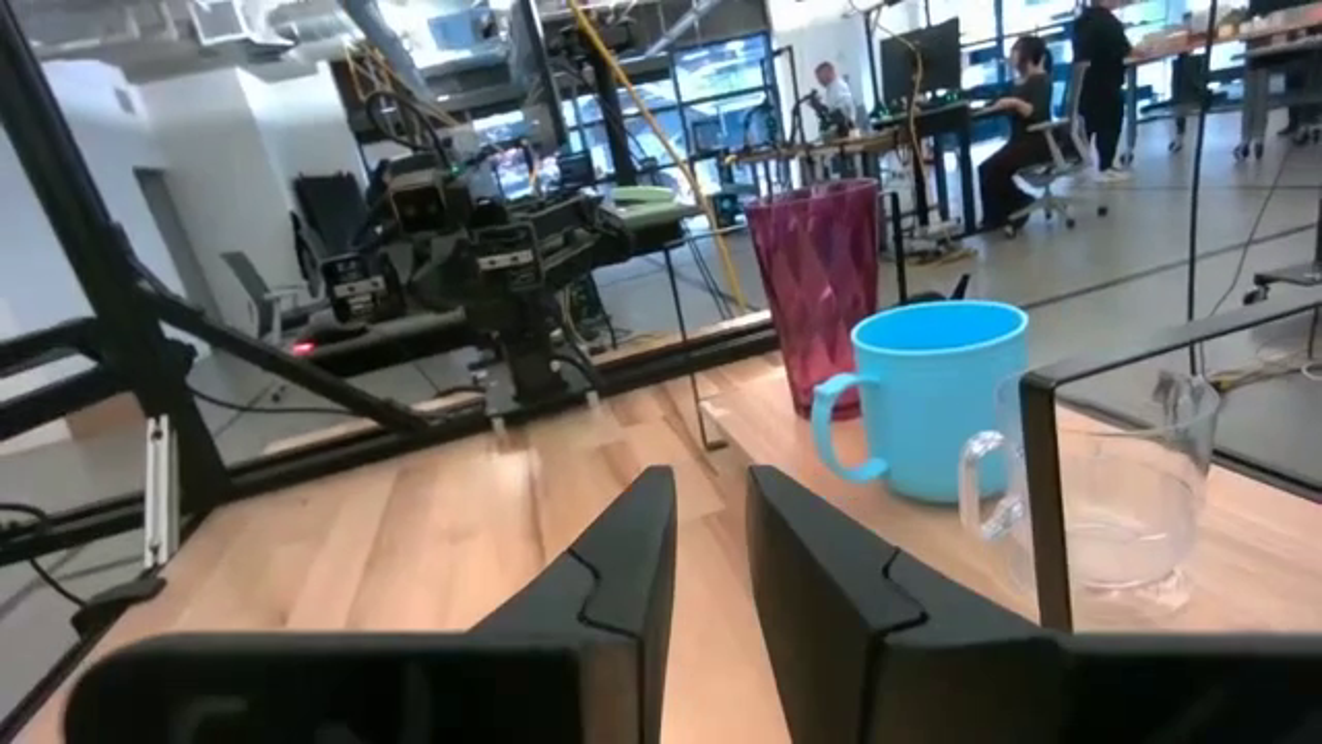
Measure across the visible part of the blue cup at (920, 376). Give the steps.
Physical size ≈ 11.5 cm
Edges: (871, 479), (956, 302)
Size in pixels = √((956 − 871)² + (479 − 302)²) = 196 px
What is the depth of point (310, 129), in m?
4.646
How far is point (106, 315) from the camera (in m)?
0.632
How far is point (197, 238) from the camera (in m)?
4.498
